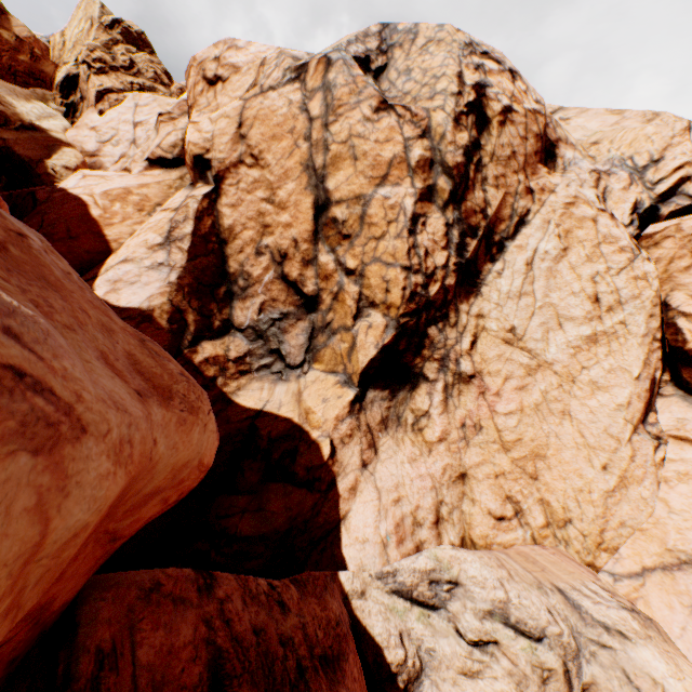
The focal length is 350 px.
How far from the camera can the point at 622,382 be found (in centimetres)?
1605

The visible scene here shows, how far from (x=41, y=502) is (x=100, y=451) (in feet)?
2.67

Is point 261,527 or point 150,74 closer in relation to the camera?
point 261,527

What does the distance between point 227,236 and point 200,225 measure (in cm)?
131

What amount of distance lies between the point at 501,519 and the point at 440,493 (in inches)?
106

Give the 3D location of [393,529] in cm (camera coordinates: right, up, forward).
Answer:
(175, -682, 1288)

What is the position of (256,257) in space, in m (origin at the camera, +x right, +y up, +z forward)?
(-4.42, 4.37, 17.14)

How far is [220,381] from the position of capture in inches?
628

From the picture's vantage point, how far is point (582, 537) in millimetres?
14133

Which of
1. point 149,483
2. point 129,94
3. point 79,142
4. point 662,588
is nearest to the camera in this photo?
point 149,483

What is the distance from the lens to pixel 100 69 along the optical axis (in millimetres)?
35156

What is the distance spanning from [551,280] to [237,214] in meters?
15.9

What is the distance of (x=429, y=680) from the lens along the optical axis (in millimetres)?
9938

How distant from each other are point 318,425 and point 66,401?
1181cm

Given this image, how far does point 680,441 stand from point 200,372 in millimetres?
21733

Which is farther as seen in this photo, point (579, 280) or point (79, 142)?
point (79, 142)

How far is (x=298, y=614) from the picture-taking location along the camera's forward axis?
26.8 feet

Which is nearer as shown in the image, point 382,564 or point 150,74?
point 382,564

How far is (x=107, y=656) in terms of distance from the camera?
20.1ft

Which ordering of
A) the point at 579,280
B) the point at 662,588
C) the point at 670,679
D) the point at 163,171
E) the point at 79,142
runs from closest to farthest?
the point at 670,679 < the point at 662,588 < the point at 579,280 < the point at 163,171 < the point at 79,142

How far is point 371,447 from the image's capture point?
49.5 feet

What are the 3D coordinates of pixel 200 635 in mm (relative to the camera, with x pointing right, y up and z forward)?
(-2921, -5809, 6949)

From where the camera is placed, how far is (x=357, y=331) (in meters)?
15.5
